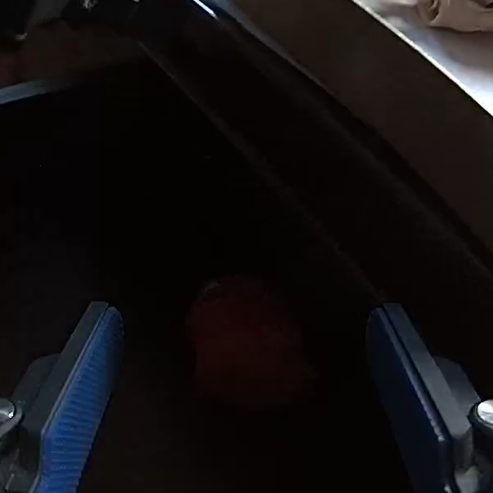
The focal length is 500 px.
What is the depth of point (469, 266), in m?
0.13
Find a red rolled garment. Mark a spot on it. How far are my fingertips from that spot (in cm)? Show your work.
Where the fingertips would meet: pixel (247, 320), depth ≈ 12.9 cm
Red rolled garment: pixel (249, 342), depth ≈ 22.1 cm
Ahead = object depth − fingertip depth = 22.1 − 12.9 = 9.2 cm
Right of the fingertips ≈ 0.2 cm
Down from the fingertips ≈ 3.6 cm
Straight-line distance = √(ahead² + right² + down²) = √(9.2² + 0.2² + 3.6²) = 9.9 cm
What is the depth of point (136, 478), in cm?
19.2
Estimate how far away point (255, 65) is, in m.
0.18
